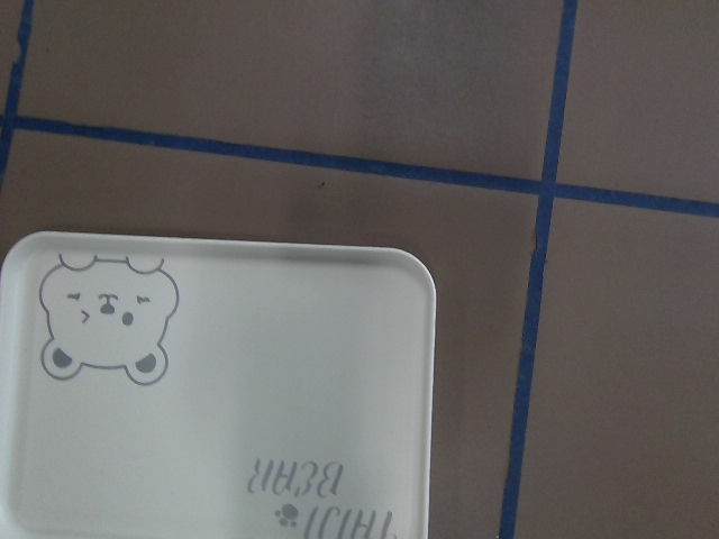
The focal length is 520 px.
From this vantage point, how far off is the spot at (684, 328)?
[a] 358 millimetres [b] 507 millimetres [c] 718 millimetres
[a]
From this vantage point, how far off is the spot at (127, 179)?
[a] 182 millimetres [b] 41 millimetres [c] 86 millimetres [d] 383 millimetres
[d]
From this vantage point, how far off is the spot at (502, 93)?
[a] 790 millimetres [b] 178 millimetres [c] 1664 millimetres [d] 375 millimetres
[d]
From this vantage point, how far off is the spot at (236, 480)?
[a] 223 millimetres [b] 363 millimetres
[b]
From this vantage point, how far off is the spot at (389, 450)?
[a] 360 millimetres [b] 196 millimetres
[a]
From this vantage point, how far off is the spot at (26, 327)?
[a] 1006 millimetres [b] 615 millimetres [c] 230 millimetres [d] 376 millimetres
[d]
